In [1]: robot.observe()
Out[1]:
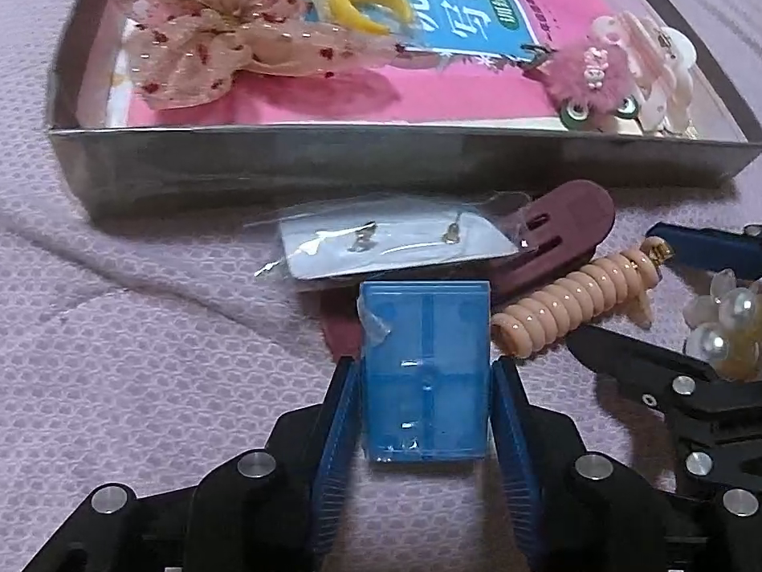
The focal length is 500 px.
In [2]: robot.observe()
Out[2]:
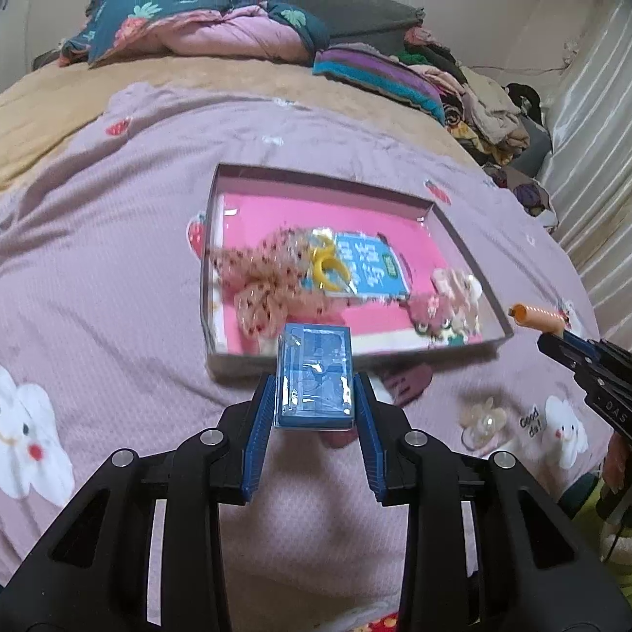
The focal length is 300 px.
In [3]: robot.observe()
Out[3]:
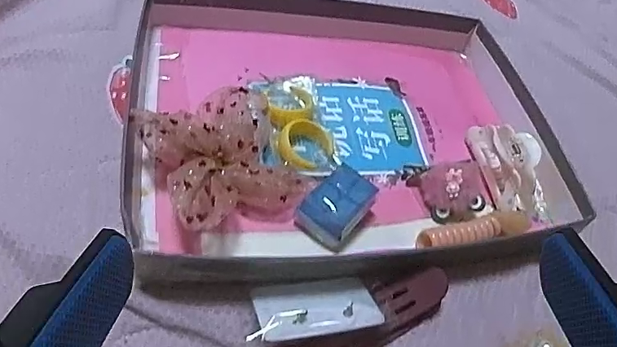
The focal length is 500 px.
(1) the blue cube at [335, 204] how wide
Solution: 3.5 centimetres
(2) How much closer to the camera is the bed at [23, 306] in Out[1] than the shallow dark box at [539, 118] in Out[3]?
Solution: 27.6 centimetres
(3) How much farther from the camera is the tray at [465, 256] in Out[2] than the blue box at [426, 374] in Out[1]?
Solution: 23.3 centimetres
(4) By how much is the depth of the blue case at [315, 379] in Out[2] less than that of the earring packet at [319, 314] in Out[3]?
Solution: 13.0 centimetres
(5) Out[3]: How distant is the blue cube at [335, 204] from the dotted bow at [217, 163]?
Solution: 7.3 centimetres
